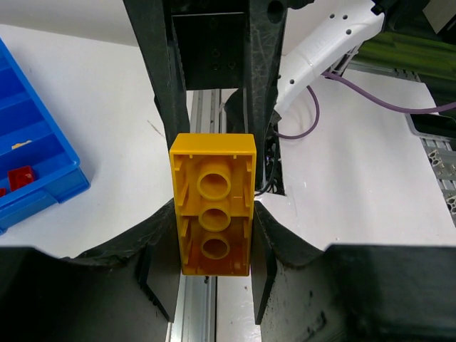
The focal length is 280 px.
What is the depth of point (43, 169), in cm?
46.4
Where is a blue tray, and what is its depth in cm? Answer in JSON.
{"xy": [26, 120], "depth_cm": 48.6}
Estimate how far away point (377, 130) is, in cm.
67.8
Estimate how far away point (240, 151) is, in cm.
10.6
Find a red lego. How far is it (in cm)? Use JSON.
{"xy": [19, 177], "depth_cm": 43.0}
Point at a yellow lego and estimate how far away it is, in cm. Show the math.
Pixel: (212, 165)
Endpoints: (174, 204), (253, 204)
Apparent size = 253 - 174 = 79 px
Physical size ≈ 3.2 cm
Distance = focal length · physical size / apparent size = 280 · 3.2 / 79 = 11.3 cm
